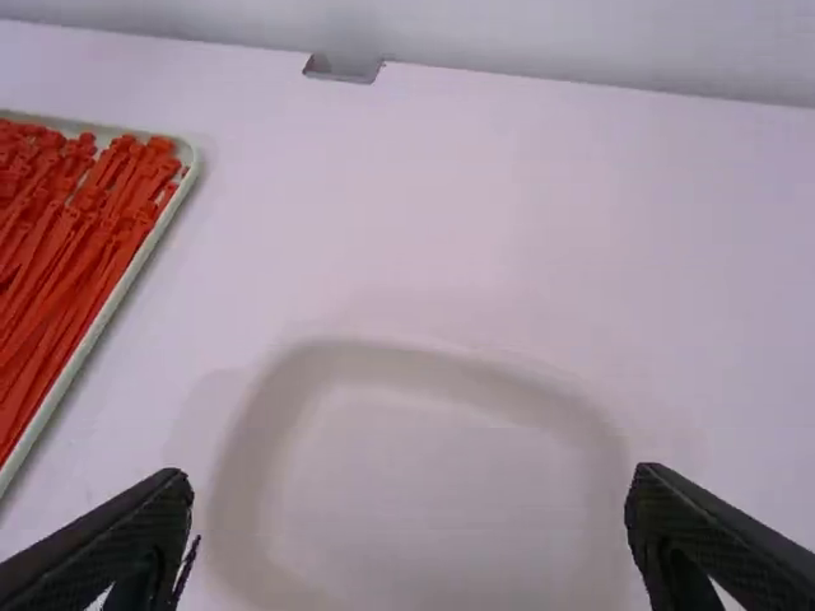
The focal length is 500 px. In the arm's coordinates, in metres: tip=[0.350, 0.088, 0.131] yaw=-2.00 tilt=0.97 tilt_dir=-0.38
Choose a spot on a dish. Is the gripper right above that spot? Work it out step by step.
Dish: at (420, 368)
Where the gripper would land: (440, 554)
Gap right in the image ≈ -0.007 m
Gap up in the image ≈ 0.088 m
Image right, in the arm's axes = (cos(yaw), sin(yaw)) = (cos(-2.00), sin(-2.00)) = (-0.416, -0.909)
Image up, in the arm's axes = (-sin(yaw), cos(yaw)) = (0.909, -0.416)
Move = gap right · image right + gap up · image up = -0.007 · (-0.416, -0.909) + 0.088 · (0.909, -0.416) = (0.083, -0.030) m
Goal = tip + move = (0.350, 0.088) + (0.083, -0.030) = (0.433, 0.058) m
Length of the move = √(0.083² + (-0.030)²) = 0.088 m
Lined up (within 0.02 m)? 0.088 ≥ 0.02, so no
